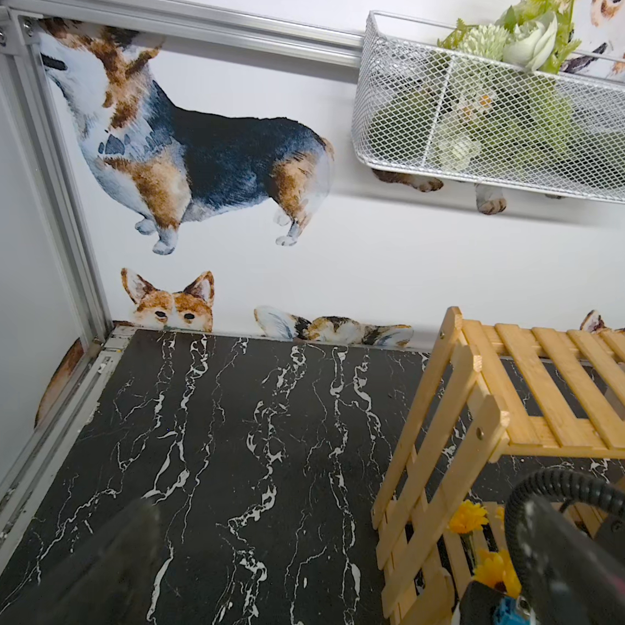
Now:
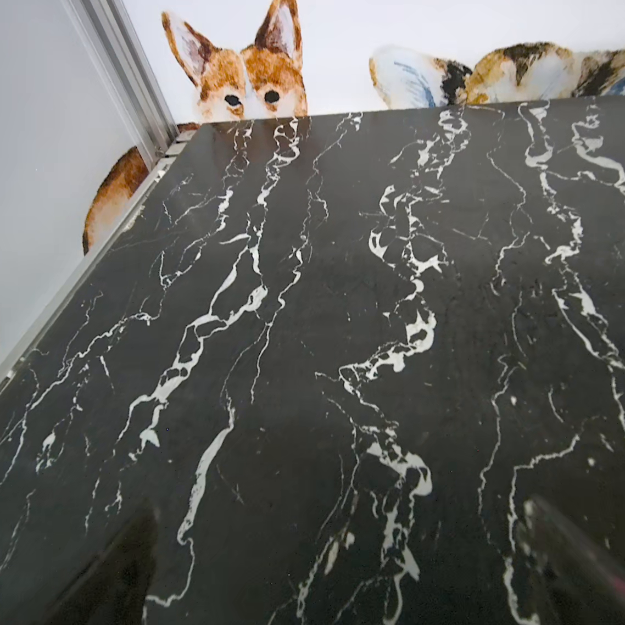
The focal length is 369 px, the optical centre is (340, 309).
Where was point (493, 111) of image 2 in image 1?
[320, 350]
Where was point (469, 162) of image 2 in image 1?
[303, 388]
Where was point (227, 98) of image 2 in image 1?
[156, 312]
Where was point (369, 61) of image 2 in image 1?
[254, 310]
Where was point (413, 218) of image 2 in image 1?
[271, 426]
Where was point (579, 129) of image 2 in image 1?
[358, 371]
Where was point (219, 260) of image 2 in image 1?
[158, 450]
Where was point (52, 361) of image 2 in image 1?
[50, 525]
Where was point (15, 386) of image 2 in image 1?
[25, 545]
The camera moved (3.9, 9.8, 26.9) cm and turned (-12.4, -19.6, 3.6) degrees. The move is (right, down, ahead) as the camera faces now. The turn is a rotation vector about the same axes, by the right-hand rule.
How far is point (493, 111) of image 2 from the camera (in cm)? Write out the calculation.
Match in image 1: (320, 350)
Lens distortion: small, but non-square pixels can throw off triangulation
Estimated depth ≈ 34.5 cm
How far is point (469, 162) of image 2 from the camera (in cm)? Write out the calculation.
Match in image 1: (303, 388)
Lens distortion: small, but non-square pixels can throw off triangulation
Estimated depth ≈ 29.8 cm
